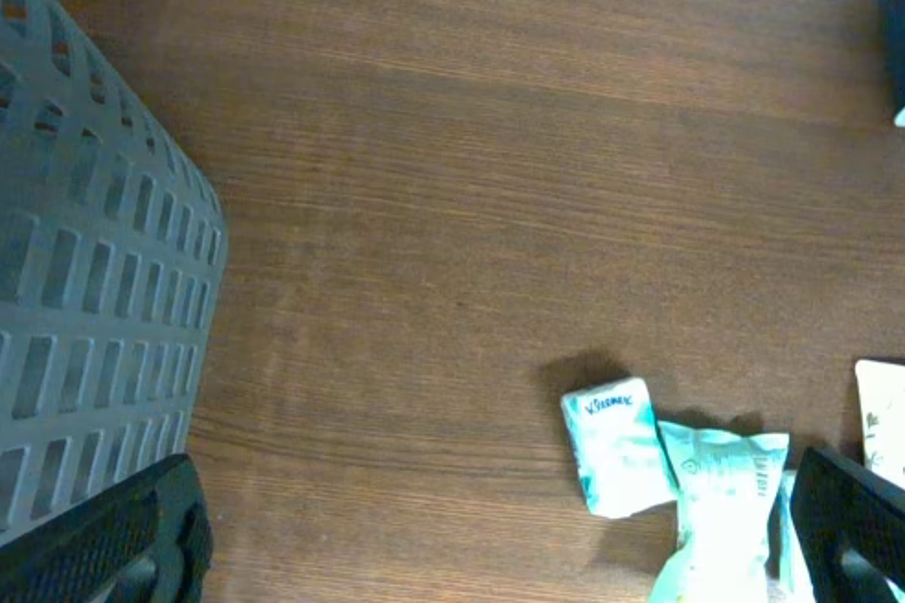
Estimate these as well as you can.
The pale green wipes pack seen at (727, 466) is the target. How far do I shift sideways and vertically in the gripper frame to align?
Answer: 5.3 inches to the right, 7.3 inches down
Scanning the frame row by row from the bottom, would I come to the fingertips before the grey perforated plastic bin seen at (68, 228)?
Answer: yes
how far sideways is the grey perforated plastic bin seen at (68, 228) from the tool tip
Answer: 5.9 inches to the left
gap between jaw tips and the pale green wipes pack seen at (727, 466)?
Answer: about 11.9 inches
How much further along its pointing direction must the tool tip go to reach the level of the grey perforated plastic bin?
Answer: about 4.8 inches
